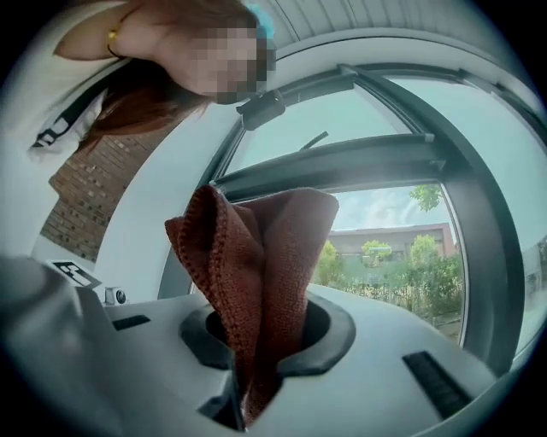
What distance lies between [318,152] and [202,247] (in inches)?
14.70

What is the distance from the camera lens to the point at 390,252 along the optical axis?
25.3 cm

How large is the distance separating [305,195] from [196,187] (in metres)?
0.616

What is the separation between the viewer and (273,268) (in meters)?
0.064

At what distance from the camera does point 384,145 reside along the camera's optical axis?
252 millimetres

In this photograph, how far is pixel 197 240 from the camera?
61mm

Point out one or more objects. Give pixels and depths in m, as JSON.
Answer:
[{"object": "bunched rust-brown terry cloth", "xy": [255, 247], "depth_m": 0.068}]

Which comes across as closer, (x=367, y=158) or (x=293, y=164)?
(x=367, y=158)

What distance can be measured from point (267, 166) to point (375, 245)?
0.396 metres

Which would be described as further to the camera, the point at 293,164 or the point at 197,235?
the point at 293,164

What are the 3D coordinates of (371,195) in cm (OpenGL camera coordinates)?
(28.6, 5.8, -32.0)

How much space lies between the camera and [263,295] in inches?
2.43

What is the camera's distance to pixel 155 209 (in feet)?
1.275

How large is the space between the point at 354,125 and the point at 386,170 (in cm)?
31.0

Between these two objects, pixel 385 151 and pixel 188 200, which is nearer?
pixel 385 151

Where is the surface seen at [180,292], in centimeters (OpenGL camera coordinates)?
(-35.7, -30.2, -40.1)

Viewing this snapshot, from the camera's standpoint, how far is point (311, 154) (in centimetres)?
34.4

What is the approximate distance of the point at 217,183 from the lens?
0.539 metres
